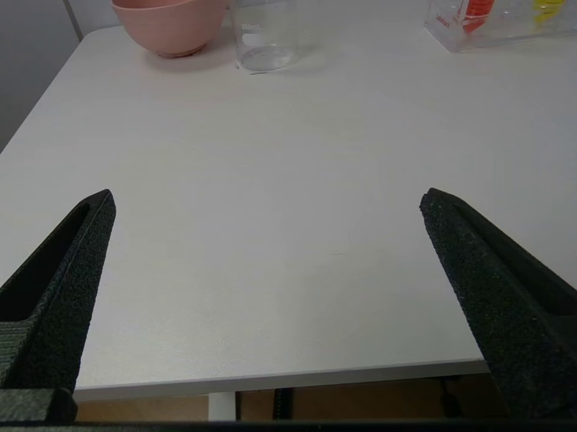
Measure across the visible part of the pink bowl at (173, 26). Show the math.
True span ~ 11.4 cm
Opposite edges: (125, 28), (219, 28)
Apparent span = 219 - 125 = 94 px
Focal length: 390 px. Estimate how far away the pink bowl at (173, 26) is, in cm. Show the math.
Depth = focal length * true span / apparent span = 390 * 11.4 / 94 = 47.3 cm
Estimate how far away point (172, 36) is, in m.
0.47
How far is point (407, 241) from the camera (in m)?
0.26
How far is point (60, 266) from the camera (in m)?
0.09
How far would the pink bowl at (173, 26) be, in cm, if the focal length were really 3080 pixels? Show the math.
Depth = focal length * true span / apparent span = 3080 * 11.4 / 94 = 373.5 cm
